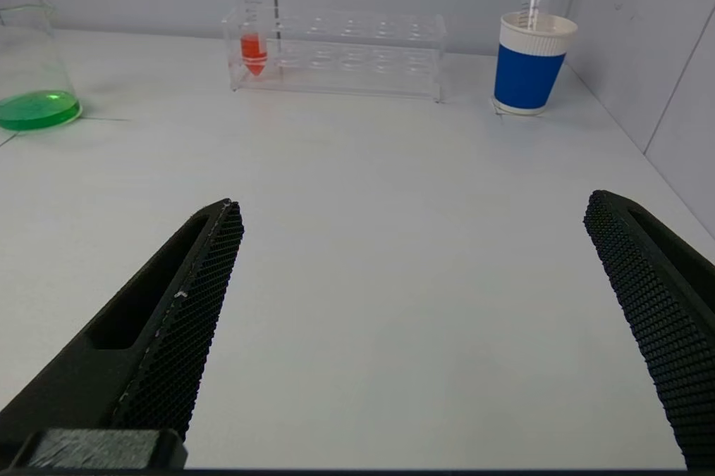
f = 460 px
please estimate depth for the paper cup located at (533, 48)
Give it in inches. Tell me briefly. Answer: The distance between the lens and the paper cup located at (533, 48) is 17.7 in.
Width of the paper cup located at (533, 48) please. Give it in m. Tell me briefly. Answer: The width across the paper cup located at (533, 48) works out to 0.063 m.
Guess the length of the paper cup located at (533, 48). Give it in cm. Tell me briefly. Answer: End to end, the paper cup located at (533, 48) spans about 10.3 cm.
